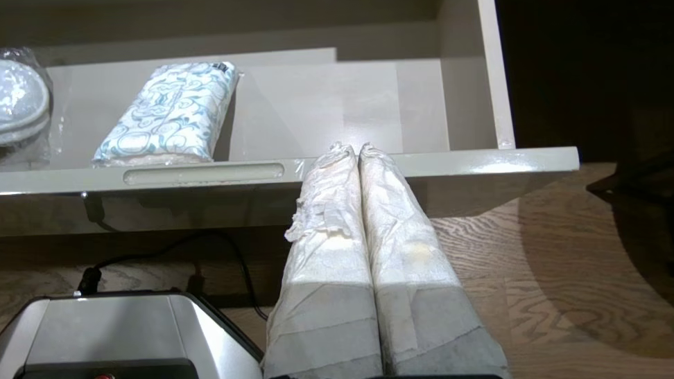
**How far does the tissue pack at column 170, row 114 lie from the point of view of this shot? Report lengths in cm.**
From the viewpoint of this photo, the tissue pack at column 170, row 114 is 43.7 cm away.

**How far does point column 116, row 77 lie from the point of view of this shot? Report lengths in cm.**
From the viewpoint of this photo, point column 116, row 77 is 55.7 cm away.

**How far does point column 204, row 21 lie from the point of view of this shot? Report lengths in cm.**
From the viewpoint of this photo, point column 204, row 21 is 57.7 cm away.

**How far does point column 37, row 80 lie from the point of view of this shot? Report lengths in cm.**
From the viewpoint of this photo, point column 37, row 80 is 52.4 cm away.

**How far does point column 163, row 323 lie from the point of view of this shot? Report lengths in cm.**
From the viewpoint of this photo, point column 163, row 323 is 62.8 cm away.

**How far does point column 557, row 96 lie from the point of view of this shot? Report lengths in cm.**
From the viewpoint of this photo, point column 557, row 96 is 97.0 cm away.

